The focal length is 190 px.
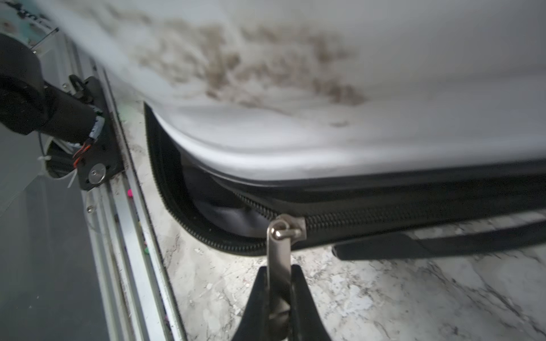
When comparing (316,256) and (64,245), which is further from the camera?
(64,245)

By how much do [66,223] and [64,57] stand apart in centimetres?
32.9

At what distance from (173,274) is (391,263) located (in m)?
0.257

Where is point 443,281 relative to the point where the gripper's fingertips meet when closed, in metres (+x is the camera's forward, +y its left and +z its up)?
(0.092, -0.166, -0.053)

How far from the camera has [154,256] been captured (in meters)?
0.251

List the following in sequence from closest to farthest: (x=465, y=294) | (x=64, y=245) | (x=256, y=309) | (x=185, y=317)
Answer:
(x=256, y=309) < (x=465, y=294) < (x=185, y=317) < (x=64, y=245)

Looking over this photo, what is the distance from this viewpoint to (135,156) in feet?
0.986

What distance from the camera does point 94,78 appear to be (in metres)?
0.346

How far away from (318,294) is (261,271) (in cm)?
15.7

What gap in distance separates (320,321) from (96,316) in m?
0.334

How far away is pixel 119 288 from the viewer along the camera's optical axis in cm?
24.9

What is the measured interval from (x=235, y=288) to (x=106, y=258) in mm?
191

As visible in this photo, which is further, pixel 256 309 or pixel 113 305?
pixel 113 305

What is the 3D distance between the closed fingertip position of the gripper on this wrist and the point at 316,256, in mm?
135

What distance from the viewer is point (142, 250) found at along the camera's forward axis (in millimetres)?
260

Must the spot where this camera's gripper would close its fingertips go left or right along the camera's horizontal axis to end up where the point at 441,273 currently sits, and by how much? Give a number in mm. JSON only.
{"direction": "right", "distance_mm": 166}

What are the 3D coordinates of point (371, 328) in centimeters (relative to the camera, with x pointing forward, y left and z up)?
(19.0, -9.7, -14.8)

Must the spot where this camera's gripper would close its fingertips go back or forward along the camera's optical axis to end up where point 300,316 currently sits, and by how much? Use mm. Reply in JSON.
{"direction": "back", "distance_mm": 31}

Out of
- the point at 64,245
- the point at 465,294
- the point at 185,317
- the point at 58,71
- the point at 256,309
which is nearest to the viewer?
the point at 256,309

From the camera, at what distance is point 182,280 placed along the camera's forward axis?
240mm

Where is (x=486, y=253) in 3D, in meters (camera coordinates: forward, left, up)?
(0.185, -0.207, -0.076)

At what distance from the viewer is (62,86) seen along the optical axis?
34.6 centimetres

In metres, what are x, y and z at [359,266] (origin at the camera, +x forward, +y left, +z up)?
(0.204, -0.092, -0.096)

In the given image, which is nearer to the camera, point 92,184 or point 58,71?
point 92,184

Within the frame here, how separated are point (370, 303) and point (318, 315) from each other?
0.571ft

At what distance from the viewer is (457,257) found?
189 millimetres

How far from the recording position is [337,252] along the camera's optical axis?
0.208 metres
